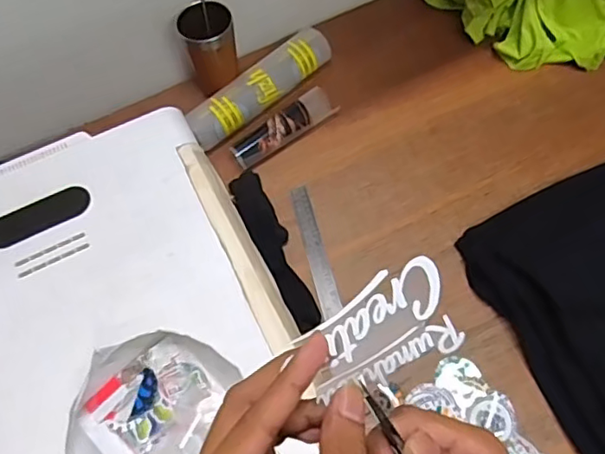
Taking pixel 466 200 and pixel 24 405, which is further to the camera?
pixel 466 200

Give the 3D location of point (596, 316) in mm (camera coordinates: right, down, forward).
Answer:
(369, 112, 701)

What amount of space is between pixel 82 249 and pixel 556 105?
75.4cm

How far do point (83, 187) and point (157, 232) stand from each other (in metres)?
0.113

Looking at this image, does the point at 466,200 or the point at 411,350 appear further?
the point at 466,200

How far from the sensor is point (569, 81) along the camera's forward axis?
0.921 metres

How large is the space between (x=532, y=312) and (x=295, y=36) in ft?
1.839

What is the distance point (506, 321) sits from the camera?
29.15 inches

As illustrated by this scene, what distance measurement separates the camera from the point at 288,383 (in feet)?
0.811

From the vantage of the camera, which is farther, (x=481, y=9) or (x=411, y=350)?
(x=481, y=9)

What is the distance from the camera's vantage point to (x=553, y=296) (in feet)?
2.297

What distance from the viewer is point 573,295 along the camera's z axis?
0.706 m

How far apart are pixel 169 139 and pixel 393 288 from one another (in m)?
0.493

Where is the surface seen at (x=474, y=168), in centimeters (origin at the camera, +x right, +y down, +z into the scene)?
(26.4, -9.0, 85.5)

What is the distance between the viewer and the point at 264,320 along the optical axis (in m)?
0.584

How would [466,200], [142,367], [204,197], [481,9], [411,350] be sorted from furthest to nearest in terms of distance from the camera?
1. [481,9]
2. [466,200]
3. [204,197]
4. [142,367]
5. [411,350]

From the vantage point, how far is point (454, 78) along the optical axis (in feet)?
3.088

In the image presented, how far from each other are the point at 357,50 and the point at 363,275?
41.7 cm

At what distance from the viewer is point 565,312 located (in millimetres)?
697

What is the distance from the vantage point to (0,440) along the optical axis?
0.547m

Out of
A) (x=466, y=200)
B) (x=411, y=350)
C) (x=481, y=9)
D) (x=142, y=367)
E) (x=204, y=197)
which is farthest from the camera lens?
(x=481, y=9)

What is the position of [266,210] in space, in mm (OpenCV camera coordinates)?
(-53, -23, 812)

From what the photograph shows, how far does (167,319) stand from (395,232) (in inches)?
14.26
